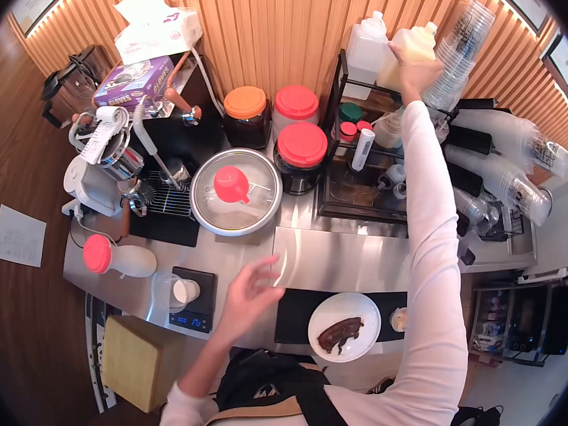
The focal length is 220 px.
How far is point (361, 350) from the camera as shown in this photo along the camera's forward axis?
1.690 ft

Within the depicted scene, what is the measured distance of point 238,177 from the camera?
47.6cm

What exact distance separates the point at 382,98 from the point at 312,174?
0.300 m

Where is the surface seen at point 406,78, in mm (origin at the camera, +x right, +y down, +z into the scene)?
(221, -239, 289)

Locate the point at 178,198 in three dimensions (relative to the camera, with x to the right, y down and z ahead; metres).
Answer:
(-0.304, -0.041, 0.580)

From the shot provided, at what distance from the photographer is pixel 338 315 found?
551 mm

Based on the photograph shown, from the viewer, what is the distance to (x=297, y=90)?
0.542 m

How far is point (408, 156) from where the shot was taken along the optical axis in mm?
292

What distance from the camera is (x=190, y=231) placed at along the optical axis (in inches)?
23.82

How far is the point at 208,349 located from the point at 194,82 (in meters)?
0.531

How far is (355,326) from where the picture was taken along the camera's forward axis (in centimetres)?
53.8

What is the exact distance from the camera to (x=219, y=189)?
1.591ft

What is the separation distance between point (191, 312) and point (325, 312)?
374mm

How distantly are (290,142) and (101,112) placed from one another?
0.467 meters

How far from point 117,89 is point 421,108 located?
2.031ft

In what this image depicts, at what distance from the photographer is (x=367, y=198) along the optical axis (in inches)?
25.58

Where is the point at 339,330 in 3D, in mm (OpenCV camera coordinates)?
(155, 328, 533)

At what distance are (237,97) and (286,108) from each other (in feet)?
0.484
